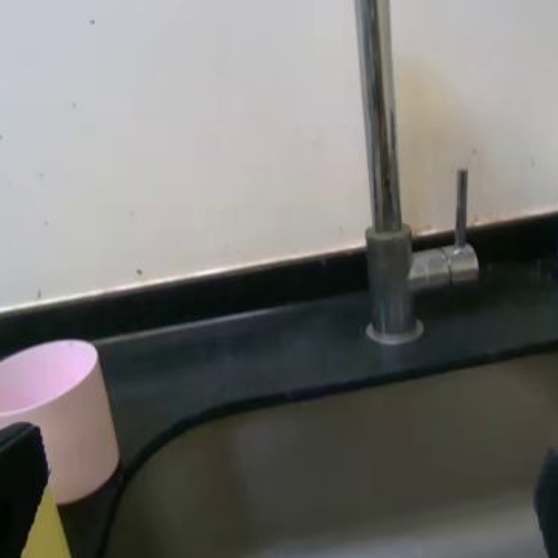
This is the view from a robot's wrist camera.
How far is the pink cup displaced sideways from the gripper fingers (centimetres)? left: 14.3
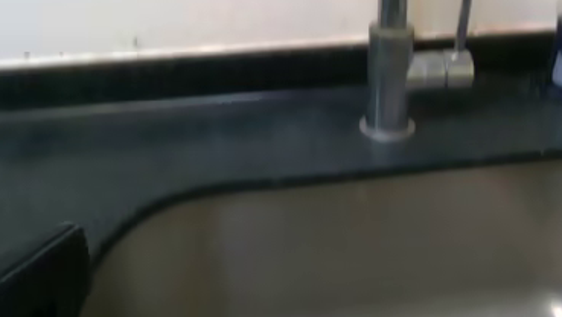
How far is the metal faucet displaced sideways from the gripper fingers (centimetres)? right: 5.8
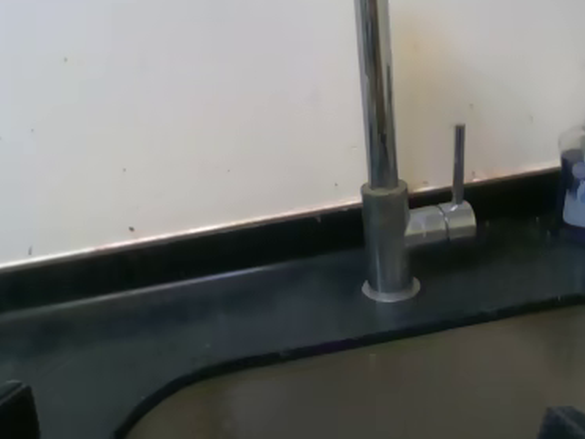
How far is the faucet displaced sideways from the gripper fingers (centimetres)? right: 9.0
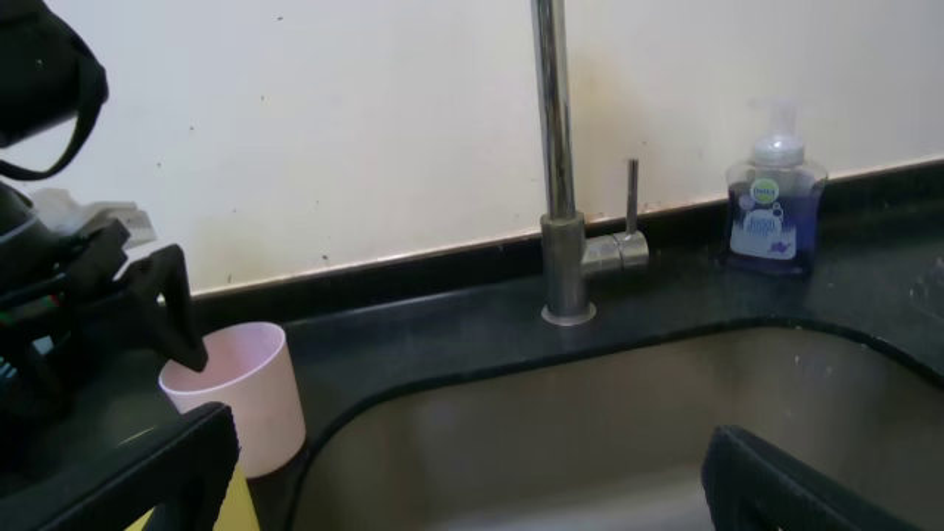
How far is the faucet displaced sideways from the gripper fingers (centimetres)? right: 9.0
